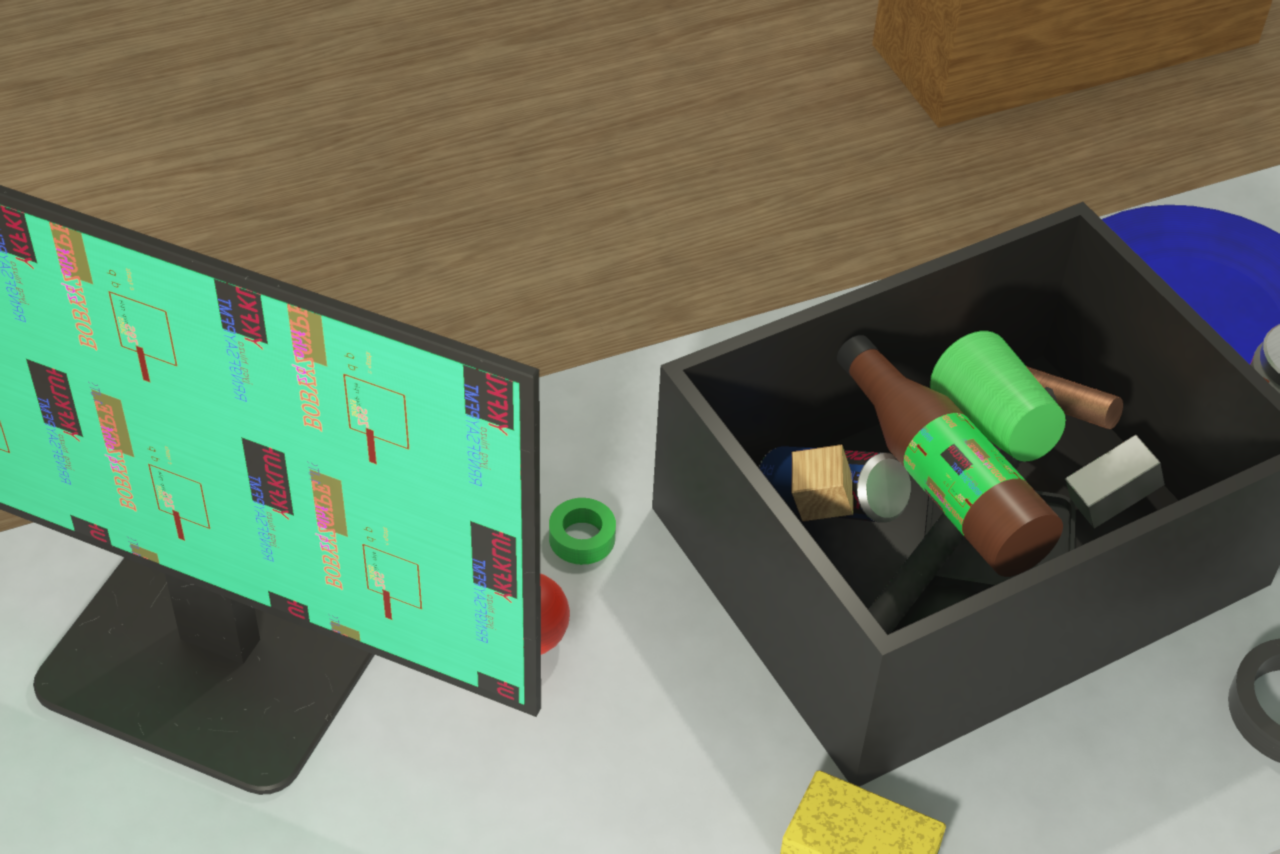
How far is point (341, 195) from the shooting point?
3.014 m

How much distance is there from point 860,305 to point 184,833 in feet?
2.109

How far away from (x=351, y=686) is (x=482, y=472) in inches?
14.52

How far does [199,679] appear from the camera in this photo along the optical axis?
150.1cm

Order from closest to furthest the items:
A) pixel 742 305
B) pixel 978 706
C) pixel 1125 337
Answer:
pixel 978 706, pixel 1125 337, pixel 742 305

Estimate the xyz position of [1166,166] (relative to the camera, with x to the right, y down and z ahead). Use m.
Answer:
(0.818, -0.405, 3.122)

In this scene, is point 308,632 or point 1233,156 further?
point 1233,156

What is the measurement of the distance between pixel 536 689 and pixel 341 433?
0.779 ft

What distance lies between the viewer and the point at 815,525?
5.341 feet

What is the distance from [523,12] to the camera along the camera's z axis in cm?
332.6

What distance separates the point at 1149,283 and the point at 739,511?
391 millimetres

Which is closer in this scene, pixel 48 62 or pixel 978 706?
pixel 978 706

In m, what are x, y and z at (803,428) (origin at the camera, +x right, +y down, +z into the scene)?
(0.134, 0.001, 1.649)

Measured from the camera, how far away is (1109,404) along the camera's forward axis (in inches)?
63.02

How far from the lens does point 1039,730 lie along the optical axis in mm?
1508

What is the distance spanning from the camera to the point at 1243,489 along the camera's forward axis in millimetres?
1453

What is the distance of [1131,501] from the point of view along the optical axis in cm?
161.9
